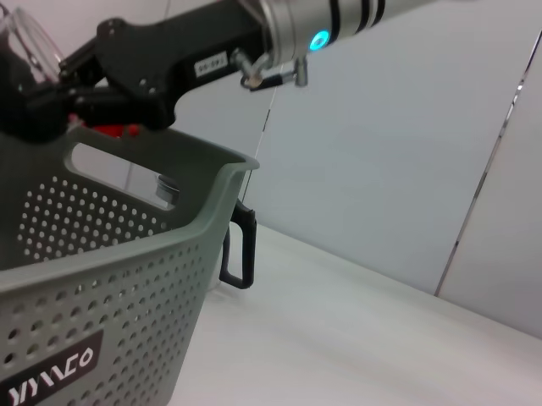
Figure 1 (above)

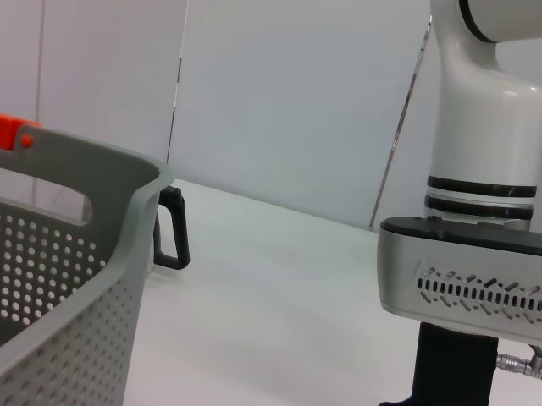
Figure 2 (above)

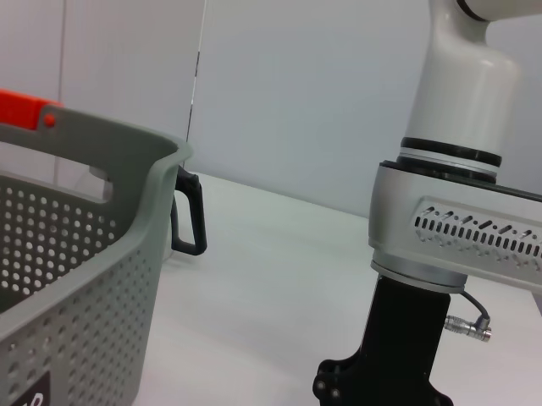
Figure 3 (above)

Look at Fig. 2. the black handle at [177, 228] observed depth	0.553 m.
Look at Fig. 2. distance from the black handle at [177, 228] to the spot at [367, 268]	0.305 m.
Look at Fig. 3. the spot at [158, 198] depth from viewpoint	0.288 m.
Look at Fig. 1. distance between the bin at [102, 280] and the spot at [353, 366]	0.373 m.
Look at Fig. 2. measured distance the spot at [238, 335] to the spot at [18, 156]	0.263 m.
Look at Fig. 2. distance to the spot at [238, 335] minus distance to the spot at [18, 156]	0.141 m.
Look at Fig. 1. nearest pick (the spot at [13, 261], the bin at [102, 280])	The bin at [102, 280].
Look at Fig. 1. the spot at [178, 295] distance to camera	0.312 m.
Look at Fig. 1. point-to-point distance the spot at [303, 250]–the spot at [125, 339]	0.625 m.
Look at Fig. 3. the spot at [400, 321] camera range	0.317 m.
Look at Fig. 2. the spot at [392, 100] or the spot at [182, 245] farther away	The spot at [392, 100].
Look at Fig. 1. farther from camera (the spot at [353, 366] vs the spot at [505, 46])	The spot at [505, 46].
